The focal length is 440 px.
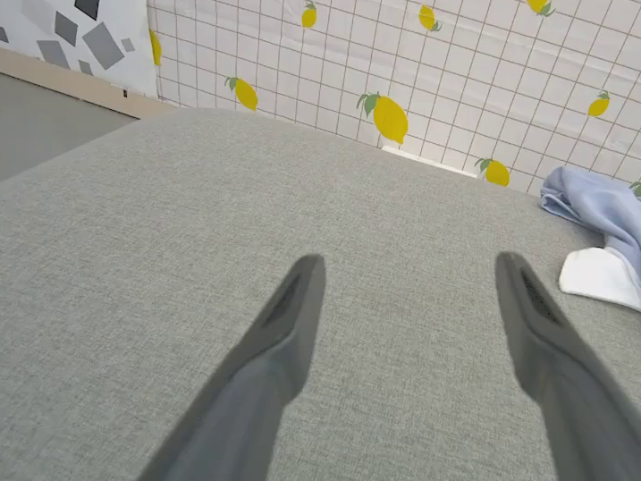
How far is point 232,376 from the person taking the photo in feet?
0.26

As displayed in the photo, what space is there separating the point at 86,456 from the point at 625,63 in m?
0.91

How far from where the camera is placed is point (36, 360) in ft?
0.70

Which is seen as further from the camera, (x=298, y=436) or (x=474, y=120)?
(x=474, y=120)

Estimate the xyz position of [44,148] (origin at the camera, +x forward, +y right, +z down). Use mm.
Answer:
(1062, -608, -205)

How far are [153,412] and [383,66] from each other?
82.9 cm

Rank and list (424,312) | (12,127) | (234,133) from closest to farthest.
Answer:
1. (424,312)
2. (234,133)
3. (12,127)

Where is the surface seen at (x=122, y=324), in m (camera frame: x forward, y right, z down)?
(0.233, -0.096, 0.041)

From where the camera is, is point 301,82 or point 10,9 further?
point 10,9

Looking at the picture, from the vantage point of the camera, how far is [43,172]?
1.152 feet

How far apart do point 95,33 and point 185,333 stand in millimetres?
1133

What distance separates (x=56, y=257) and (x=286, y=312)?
227 millimetres

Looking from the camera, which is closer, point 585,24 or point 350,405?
point 350,405

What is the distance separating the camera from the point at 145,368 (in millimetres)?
213

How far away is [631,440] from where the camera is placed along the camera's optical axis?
0.06m

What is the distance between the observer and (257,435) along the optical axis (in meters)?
0.07

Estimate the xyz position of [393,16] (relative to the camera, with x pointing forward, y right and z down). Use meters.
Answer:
(0.817, 0.139, -0.431)

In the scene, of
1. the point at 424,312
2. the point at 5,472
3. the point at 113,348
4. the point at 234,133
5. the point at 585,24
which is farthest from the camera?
the point at 585,24

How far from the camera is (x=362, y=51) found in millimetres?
877

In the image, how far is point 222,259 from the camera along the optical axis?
0.902ft

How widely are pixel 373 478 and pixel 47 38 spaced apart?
1.36 meters

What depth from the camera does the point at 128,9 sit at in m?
1.04

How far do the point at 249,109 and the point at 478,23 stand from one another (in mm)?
546
